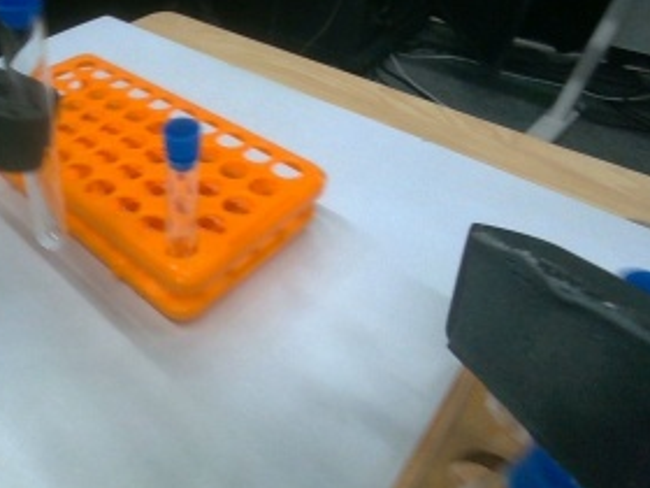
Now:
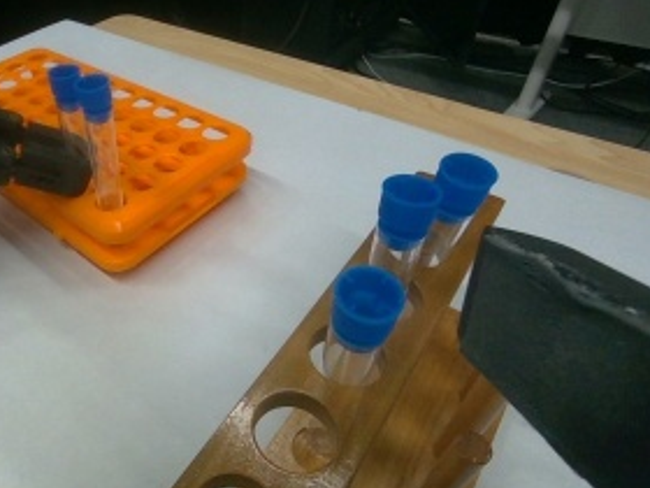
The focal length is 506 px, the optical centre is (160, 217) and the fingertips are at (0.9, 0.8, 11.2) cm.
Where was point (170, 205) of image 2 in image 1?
[244, 252]
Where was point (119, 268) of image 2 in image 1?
[183, 316]
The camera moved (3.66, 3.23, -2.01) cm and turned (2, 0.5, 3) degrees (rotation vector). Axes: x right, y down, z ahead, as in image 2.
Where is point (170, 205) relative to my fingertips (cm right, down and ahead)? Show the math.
In image 1: (244, 252)
Lens distortion: small
Without the rotation = (244, 252) rotated by (-2, -0.5, -3) degrees = (242, 265)
Disparity in x = 242 - 170 = 72 px
Pixels from centre = 242 - 160 = 82 px
Depth = (focal length * move right - pixels from centre * move ahead) / disparity = (506 * 3.66 - 82 * (-2.01)) / 72 = (1851.96 - (-164.82)) / 72 = 2016.78 / 72 = 28.0 cm
Right of the camera = (x - centre x) * depth / focal length = (170 - 160) * 28.0 / 506 = 0.6 cm
Down from the camera = (y - centre y) * depth / focal length = (205 - 217) * 28.0 / 506 = -0.7 cm
Offset = (right, down, depth) - fingertips = (0.6, -0.7, 28.0) - (0.9, 0.8, 11.2) = (-0.3, -1.5, 16.8) cm
Would the fingertips close on that exact spot? no
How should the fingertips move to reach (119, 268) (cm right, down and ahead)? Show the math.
In image 1: (183, 316)
Lens distortion: small
Without the rotation = (183, 316) rotated by (-2, -0.5, -3) degrees = (184, 333)
Disparity in x = 184 - 119 = 65 px
Pixels from centre = 184 - 160 = 24 px
Depth = (focal length * move right - pixels from centre * move ahead) / disparity = (506 * 3.66 - 24 * (-2.01)) / 65 = (1851.96 - (-48.24)) / 65 = 1900.2 / 65 = 29.2 cm
Right of the camera = (x - centre x) * depth / focal length = (119 - 160) * 29.2 / 506 = -2.4 cm
Down from the camera = (y - centre y) * depth / focal length = (268 - 217) * 29.2 / 506 = 2.9 cm
Offset = (right, down, depth) - fingertips = (-2.4, 2.9, 29.2) - (0.9, 0.8, 11.2) = (-3.3, 2.1, 18.0) cm
Would the fingertips close on that exact spot? no
